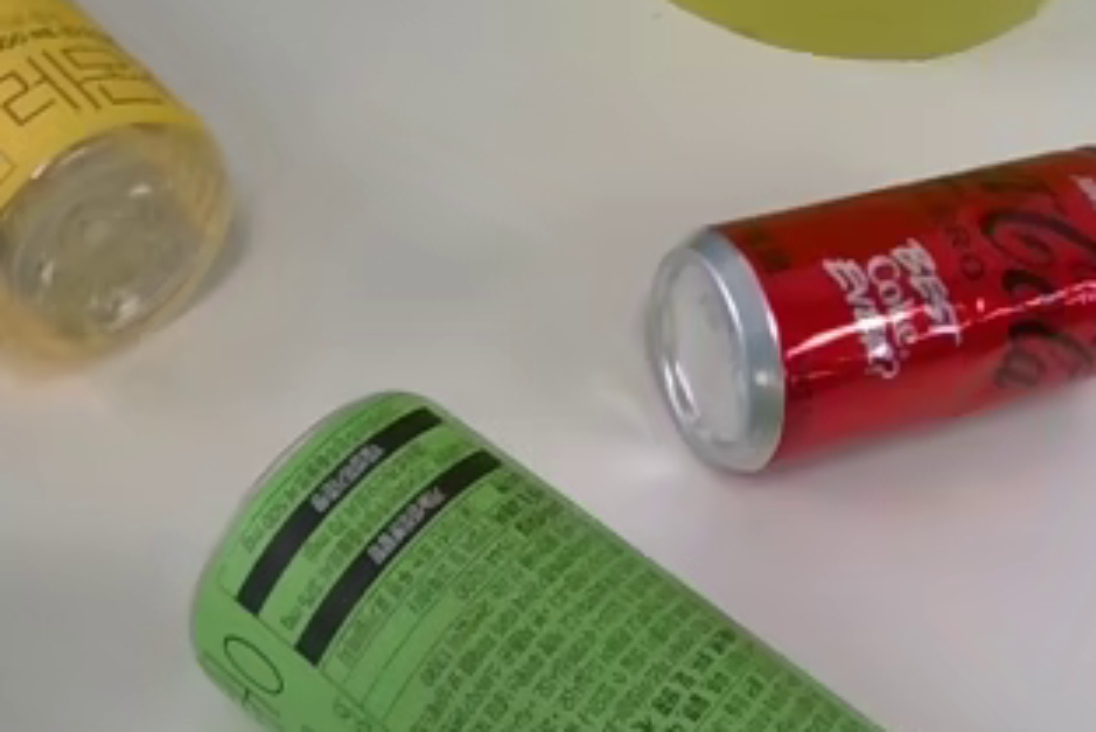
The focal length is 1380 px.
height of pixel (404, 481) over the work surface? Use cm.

~6.4 cm

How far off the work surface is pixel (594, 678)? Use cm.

~6.4 cm

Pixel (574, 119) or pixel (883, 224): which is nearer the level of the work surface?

pixel (574, 119)

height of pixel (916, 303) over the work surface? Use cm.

~4.8 cm

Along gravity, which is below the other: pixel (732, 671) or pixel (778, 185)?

pixel (778, 185)

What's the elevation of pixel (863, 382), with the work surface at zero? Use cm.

~3.9 cm

